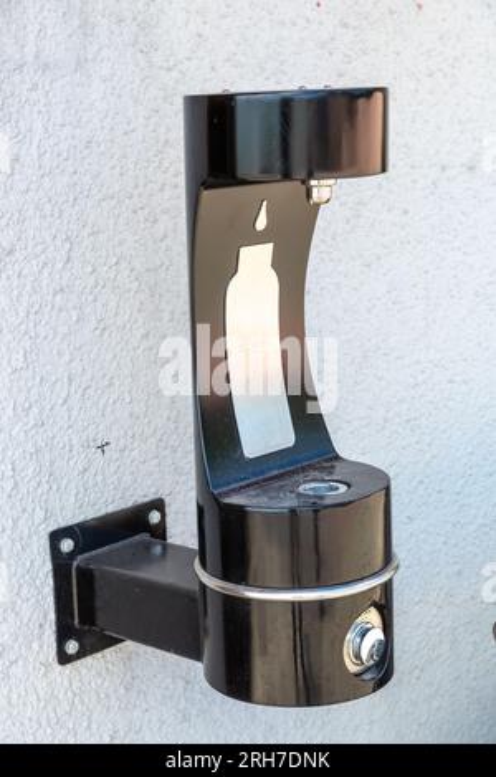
Query: Tell me the width of the black mounting plate in the real world. (in metres) Roughly is fine.
Result: 0.2 m.
Query: how big is the cylindrical black housing lengthwise
(in metres) Roughly is fine.
Result: 0.8 m.
Query: Can the hand, opened 0.4 m, get around the cylindrical black housing?
Result: Yes.
Query: Which one's longer overall, the drain hole or the chrome band?
Result: The chrome band.
Query: Where along the depth axis is the wall-mounted bracket, counting from the camera? (in metres) Roughly is fine.
Result: 2.8 m.
